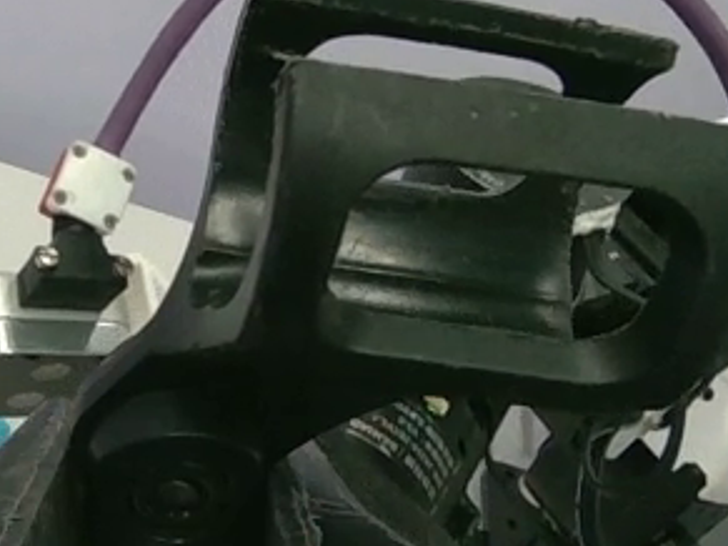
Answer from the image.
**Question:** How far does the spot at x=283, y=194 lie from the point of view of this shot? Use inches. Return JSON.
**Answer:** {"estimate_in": 3.5}

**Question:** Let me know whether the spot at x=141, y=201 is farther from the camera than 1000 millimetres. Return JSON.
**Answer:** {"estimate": false}

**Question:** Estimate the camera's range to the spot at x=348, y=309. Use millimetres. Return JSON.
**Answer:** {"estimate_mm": 100}

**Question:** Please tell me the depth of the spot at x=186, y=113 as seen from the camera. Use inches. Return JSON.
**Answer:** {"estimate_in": 31.3}

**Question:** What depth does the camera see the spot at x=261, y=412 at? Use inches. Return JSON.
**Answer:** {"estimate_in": 4.3}

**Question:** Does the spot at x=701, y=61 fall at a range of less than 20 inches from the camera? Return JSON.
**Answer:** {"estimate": false}

